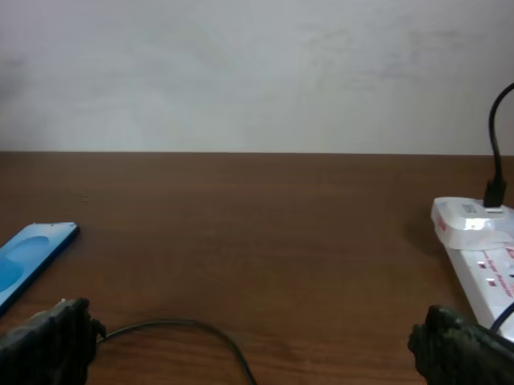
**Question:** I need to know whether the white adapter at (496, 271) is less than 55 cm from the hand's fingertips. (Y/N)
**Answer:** Y

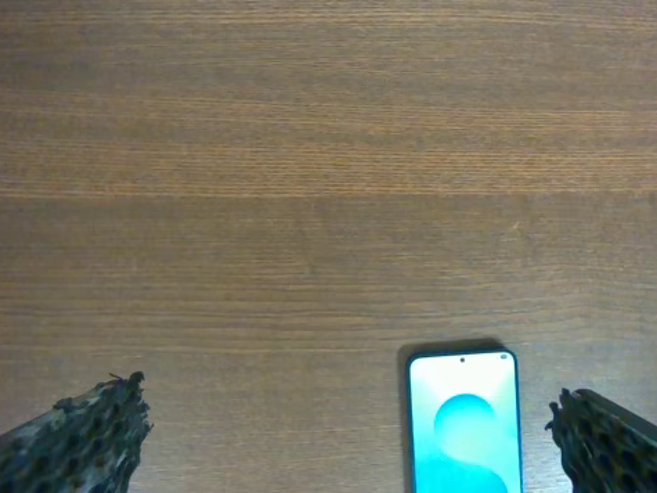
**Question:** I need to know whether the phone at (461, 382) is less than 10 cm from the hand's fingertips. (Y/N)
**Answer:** N

